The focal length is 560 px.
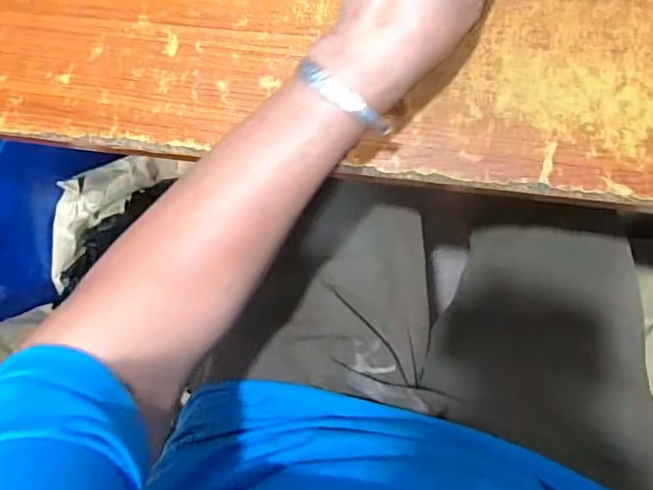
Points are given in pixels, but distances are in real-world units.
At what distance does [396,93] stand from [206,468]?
27.8 centimetres

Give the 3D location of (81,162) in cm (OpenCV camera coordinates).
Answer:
(-34.4, -12.2, 80.6)

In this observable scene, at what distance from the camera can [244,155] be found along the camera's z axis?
0.290 m

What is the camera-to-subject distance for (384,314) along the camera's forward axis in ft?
1.593

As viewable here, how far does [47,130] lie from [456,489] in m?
0.350

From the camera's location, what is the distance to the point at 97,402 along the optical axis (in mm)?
268

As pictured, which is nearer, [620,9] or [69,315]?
[69,315]

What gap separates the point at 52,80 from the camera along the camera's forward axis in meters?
0.390

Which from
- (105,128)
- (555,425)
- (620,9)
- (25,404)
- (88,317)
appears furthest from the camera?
(555,425)

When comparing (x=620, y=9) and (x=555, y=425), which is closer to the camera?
(x=620, y=9)

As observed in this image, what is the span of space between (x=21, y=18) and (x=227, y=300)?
27.4 centimetres

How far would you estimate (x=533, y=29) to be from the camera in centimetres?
33.3

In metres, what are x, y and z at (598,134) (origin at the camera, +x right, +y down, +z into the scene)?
(0.168, -0.069, 0.323)

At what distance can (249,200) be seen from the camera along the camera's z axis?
0.935 feet

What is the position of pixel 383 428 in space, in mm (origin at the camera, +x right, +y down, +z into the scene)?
(41, 124, 404)

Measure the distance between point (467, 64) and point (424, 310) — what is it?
0.241 m

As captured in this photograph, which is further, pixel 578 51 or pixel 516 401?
pixel 516 401

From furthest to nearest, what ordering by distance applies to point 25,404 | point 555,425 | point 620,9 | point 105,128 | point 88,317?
point 555,425, point 105,128, point 620,9, point 88,317, point 25,404

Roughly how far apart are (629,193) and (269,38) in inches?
9.86

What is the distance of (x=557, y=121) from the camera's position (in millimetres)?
327

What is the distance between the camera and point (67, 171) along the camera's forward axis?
80.6 centimetres

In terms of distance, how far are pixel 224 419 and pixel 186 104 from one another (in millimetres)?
232

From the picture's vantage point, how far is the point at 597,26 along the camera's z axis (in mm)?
325
